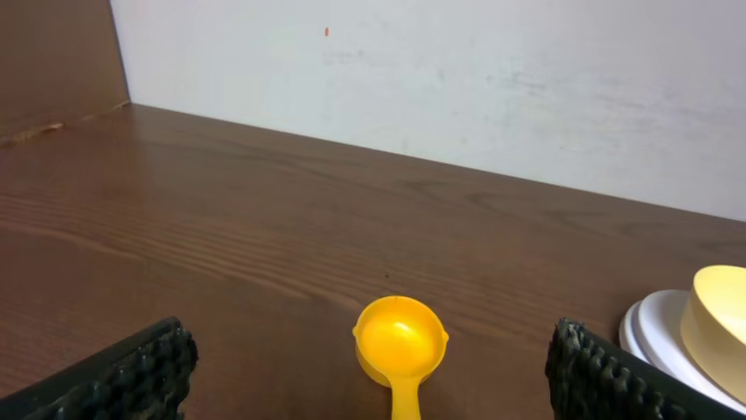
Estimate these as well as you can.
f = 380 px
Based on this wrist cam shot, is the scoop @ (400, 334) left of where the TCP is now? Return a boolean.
false
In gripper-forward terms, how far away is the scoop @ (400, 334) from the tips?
15.5 cm
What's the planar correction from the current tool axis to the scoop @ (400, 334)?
2.0 cm right, 14.7 cm down
